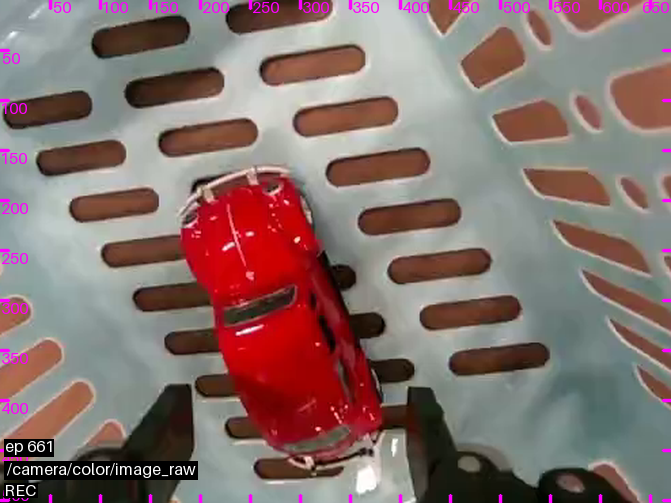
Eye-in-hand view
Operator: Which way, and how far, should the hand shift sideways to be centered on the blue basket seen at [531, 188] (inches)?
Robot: Right 2.9 inches
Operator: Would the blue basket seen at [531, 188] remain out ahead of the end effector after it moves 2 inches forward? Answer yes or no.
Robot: No
